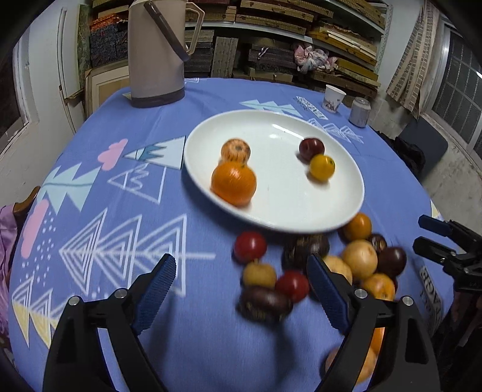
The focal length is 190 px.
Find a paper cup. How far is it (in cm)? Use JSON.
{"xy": [333, 96], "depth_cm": 46.7}
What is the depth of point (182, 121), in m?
0.336
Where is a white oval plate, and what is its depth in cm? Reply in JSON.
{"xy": [288, 202], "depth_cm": 22.1}
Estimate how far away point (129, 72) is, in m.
0.315
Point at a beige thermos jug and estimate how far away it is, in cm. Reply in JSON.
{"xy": [151, 89], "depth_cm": 35.1}
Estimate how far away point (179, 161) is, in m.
0.254
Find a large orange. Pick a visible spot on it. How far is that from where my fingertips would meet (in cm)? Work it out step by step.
Where the fingertips would meet: pixel (241, 253), depth ≈ 13.1 cm
Large orange: pixel (233, 181), depth ≈ 17.5 cm
Forward = object depth - fingertip depth = 17.5 - 13.1 = 4.4 cm
Right of the fingertips ≈ -0.8 cm
Down from the fingertips ≈ -5.7 cm
Straight-line distance = √(forward² + right² + down²) = √(4.4² + (-0.8)² + (-5.7)²) = 7.2 cm
